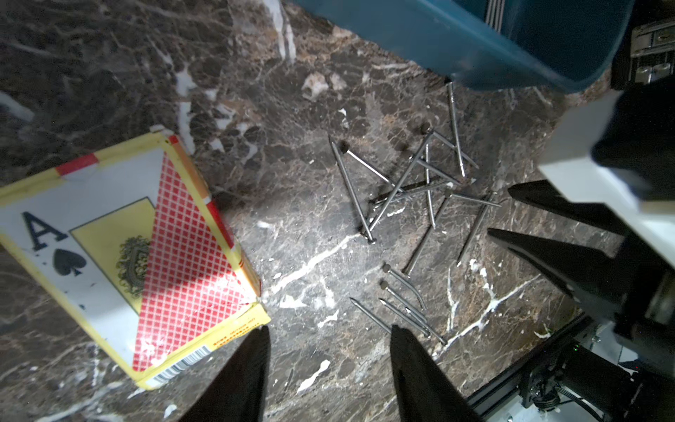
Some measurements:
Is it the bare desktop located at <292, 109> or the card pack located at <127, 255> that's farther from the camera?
The bare desktop.
